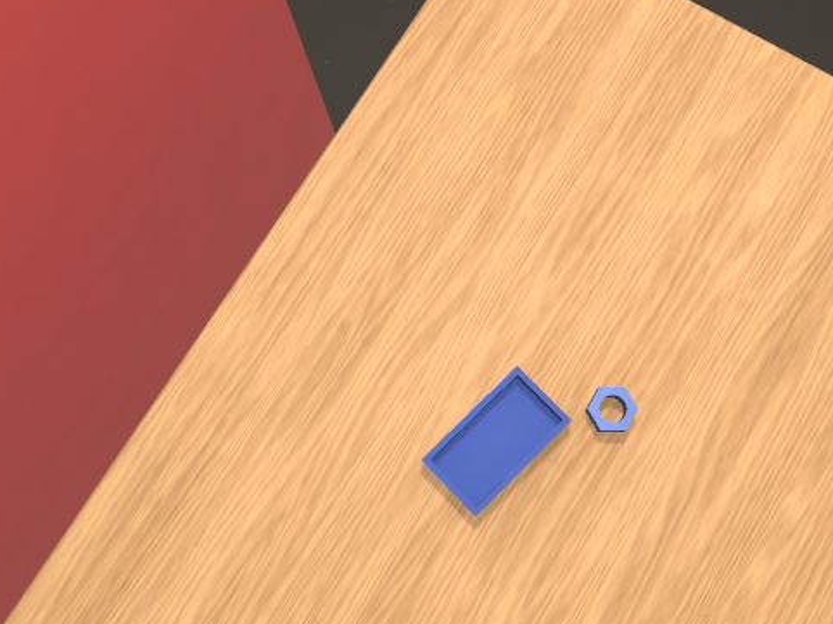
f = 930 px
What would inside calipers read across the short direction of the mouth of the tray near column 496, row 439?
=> 4 centimeters
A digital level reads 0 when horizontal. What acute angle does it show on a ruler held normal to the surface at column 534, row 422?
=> 90 degrees
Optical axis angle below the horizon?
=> 78 degrees
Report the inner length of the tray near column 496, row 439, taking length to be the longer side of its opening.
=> 7 centimeters
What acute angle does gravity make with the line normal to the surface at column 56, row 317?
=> 90 degrees
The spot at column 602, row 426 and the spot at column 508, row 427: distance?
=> 6 centimeters
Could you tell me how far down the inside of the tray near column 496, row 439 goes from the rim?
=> 1 centimeter
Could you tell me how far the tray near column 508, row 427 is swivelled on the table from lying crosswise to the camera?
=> 44 degrees
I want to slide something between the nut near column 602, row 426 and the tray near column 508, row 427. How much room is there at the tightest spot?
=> 1 centimeter
